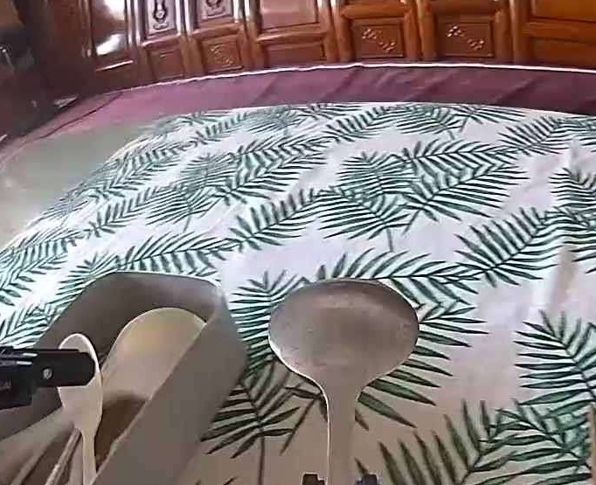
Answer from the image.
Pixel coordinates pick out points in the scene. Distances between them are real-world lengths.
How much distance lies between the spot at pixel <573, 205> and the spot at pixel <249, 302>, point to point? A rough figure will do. Around 0.27 metres.
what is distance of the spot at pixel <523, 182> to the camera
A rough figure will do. Around 0.45 metres.
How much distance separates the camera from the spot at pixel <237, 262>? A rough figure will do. Around 0.43 metres.
